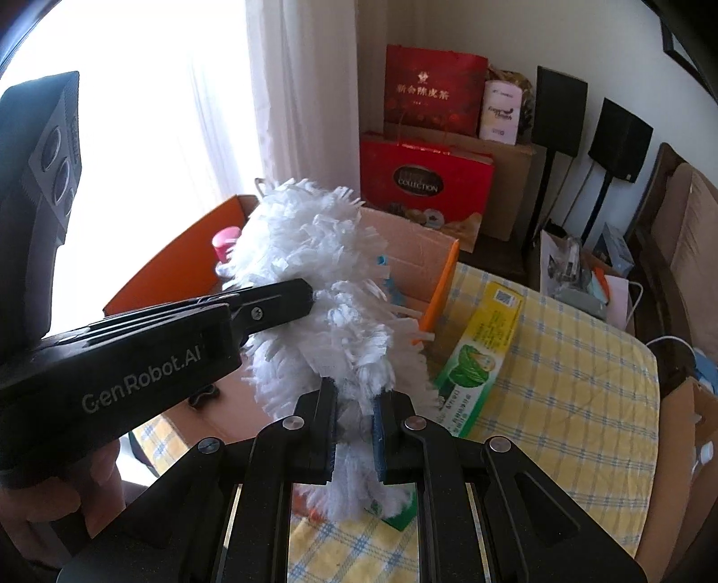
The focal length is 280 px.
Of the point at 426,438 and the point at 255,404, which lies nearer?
the point at 426,438

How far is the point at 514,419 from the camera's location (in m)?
0.211

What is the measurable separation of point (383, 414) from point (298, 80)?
18.37 inches

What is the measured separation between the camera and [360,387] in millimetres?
106

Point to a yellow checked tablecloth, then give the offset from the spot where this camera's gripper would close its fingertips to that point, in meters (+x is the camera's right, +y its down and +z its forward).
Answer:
[561,358], offset (0.240, 0.034, 0.117)

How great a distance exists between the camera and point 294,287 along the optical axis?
129 mm

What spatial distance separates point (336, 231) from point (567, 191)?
1016 millimetres

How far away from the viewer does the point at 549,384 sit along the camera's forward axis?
0.230m

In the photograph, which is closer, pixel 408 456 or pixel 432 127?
pixel 408 456

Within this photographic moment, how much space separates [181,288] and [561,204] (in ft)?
3.708

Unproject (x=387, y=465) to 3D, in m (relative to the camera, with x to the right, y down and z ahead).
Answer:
(0.010, 0.047, 0.068)

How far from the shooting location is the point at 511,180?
0.546m

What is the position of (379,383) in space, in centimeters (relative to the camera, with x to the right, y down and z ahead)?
(1.1, 3.4, 10.5)

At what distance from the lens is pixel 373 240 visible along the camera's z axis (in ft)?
0.526

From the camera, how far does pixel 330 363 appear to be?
113 millimetres

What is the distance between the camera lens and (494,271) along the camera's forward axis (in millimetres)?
613

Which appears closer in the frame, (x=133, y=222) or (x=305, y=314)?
(x=305, y=314)

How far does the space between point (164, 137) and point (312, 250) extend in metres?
0.346
